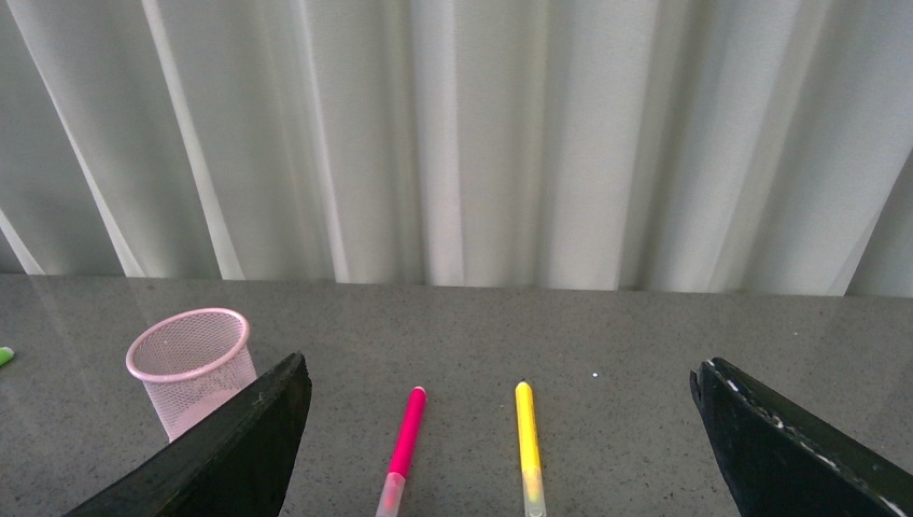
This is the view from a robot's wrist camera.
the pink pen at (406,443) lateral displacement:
5.3 centimetres to the left.
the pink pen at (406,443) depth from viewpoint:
39.3 centimetres.
